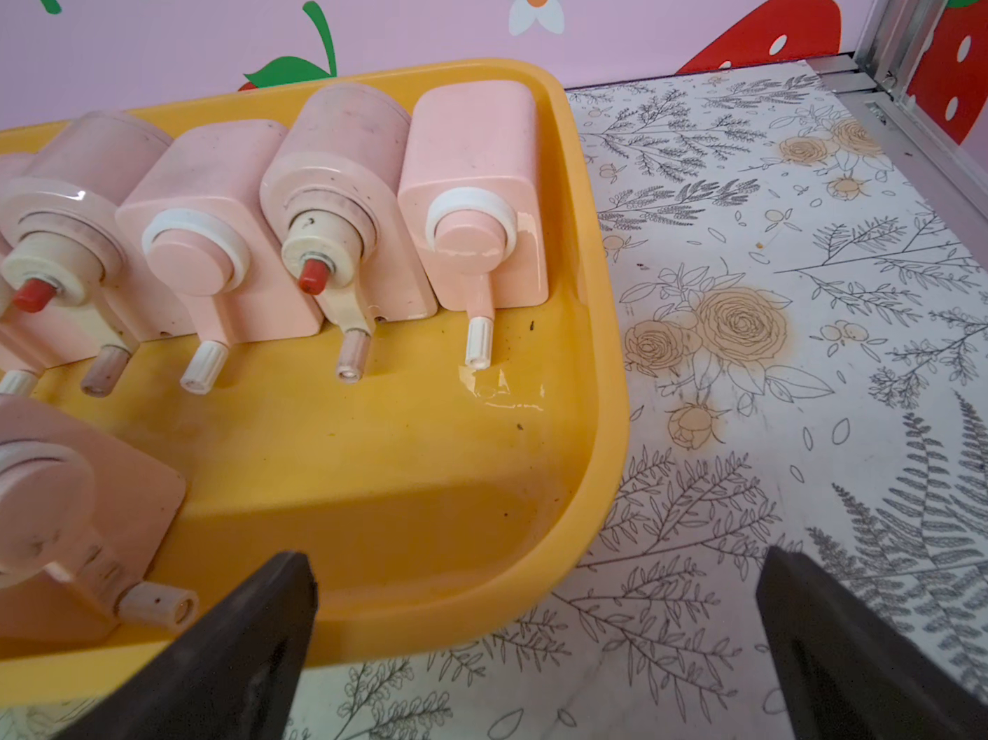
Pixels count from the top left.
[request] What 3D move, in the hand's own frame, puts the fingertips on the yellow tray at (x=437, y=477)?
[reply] 40 mm to the left / 50 mm down / 78 mm forward
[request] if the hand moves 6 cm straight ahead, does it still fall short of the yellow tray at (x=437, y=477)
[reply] yes
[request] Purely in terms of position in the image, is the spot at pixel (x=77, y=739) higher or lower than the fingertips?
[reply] lower
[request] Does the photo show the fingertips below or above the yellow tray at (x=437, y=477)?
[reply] below
